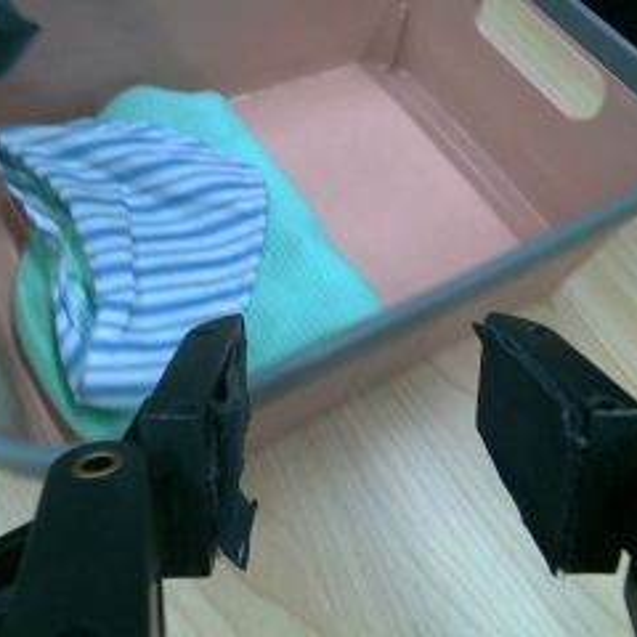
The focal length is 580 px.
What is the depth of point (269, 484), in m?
0.216
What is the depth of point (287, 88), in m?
0.321
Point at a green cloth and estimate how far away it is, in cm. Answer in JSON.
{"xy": [314, 295], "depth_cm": 22.7}
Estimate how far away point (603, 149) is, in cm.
25.2
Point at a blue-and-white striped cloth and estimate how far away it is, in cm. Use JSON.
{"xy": [141, 203], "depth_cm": 23.9}
